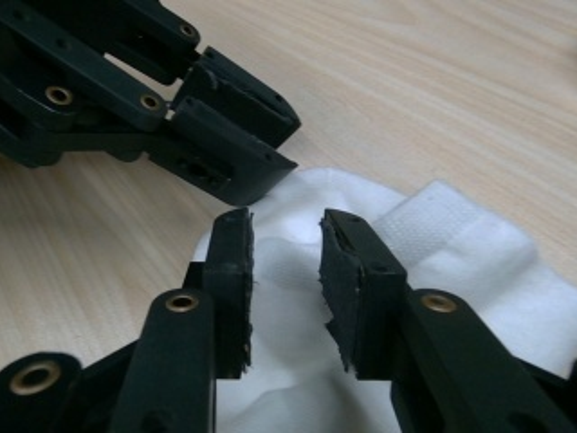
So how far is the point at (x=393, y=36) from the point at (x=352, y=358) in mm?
158 mm
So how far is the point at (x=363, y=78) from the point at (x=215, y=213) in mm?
88 mm
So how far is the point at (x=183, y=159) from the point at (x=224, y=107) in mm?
25 mm
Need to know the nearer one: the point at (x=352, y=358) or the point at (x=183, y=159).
the point at (x=352, y=358)
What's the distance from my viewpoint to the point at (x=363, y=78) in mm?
173 mm
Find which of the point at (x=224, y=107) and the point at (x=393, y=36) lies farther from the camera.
the point at (x=393, y=36)
